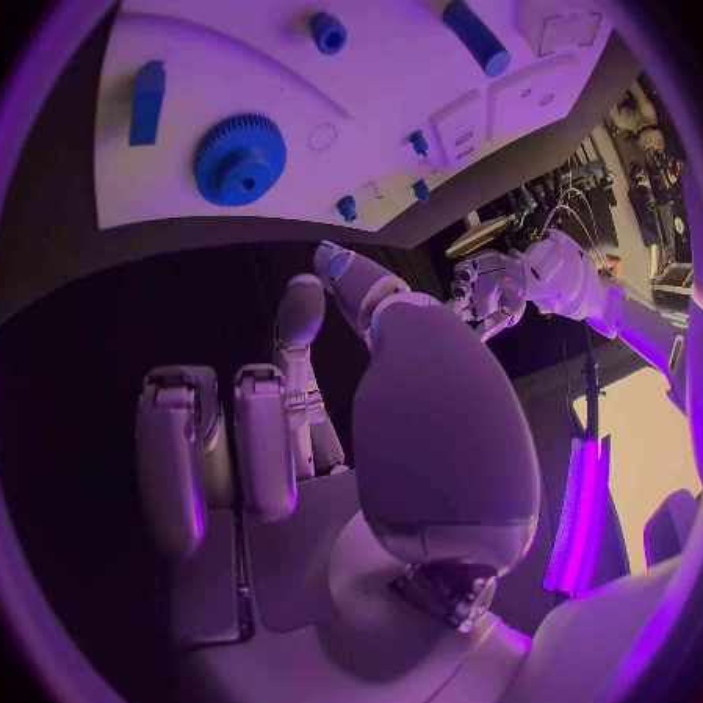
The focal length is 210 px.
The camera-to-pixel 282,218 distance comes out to 21.0 cm.
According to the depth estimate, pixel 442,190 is 33.7 cm from the camera.
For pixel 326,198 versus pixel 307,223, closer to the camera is pixel 326,198.
